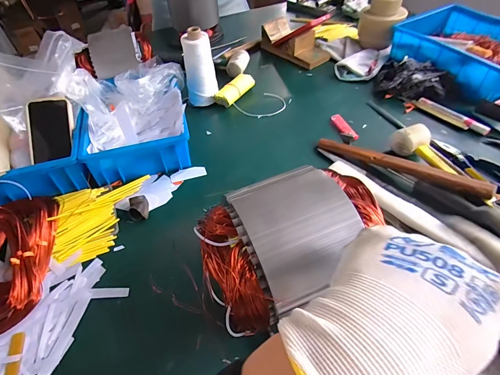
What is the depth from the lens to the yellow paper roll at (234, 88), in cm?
73.7
